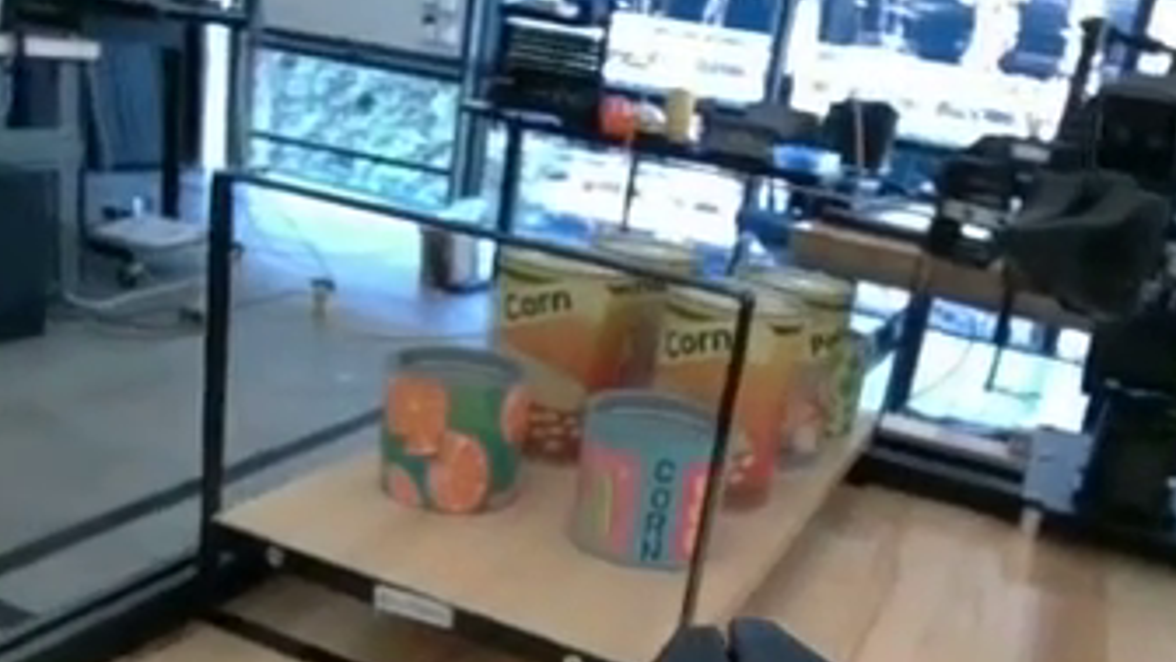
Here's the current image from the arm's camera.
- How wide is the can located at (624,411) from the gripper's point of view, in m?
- 0.052 meters
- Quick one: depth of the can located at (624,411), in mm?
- 486 millimeters
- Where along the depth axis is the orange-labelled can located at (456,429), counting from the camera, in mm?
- 478 millimeters
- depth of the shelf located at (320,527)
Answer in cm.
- 45.5 centimeters
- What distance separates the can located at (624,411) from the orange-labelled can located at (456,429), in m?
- 0.072 meters
